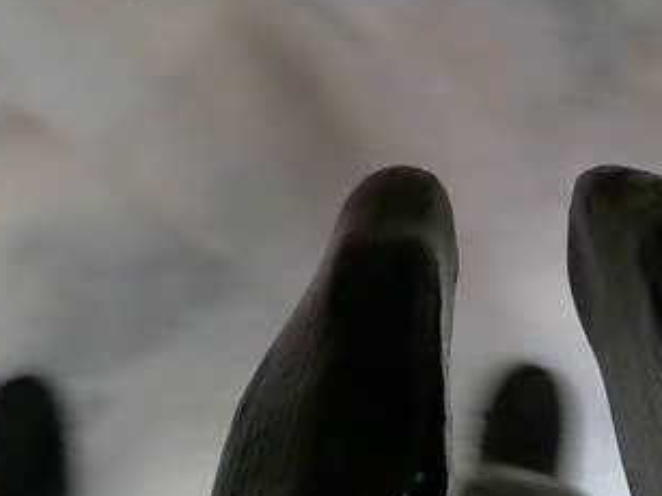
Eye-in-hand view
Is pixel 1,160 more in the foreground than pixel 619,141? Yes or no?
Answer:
No
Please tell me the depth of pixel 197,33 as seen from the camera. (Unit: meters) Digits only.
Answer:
0.750
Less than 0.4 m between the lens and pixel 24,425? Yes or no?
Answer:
No
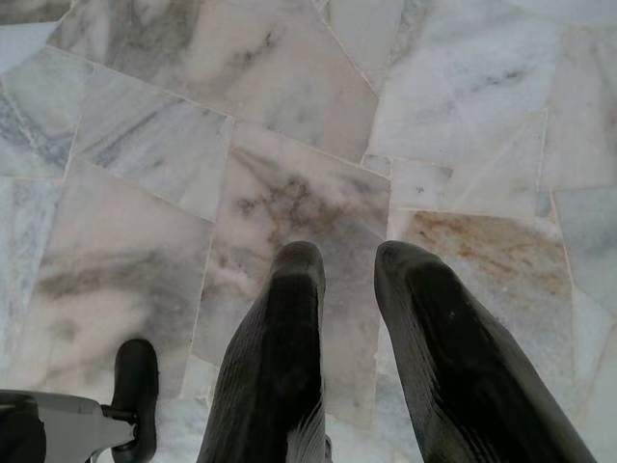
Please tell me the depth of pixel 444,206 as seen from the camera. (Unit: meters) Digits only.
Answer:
0.719
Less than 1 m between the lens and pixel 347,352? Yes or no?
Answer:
Yes
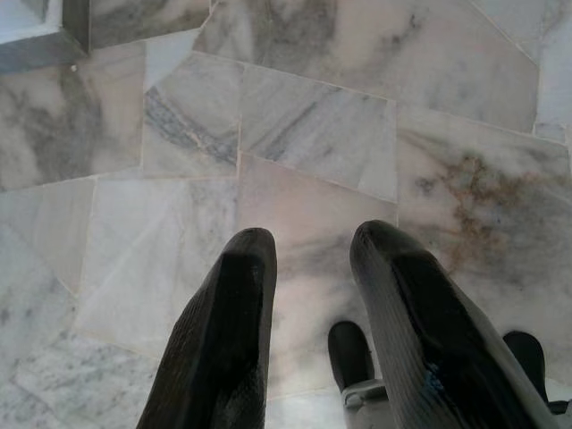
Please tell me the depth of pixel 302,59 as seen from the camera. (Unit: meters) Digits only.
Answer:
0.795
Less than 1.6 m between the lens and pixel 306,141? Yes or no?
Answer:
Yes
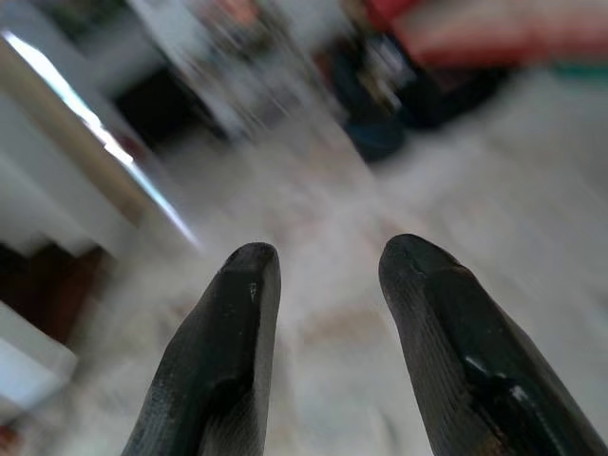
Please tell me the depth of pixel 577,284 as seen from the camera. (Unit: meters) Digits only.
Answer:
0.915
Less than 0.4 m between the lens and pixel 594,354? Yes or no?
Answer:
No
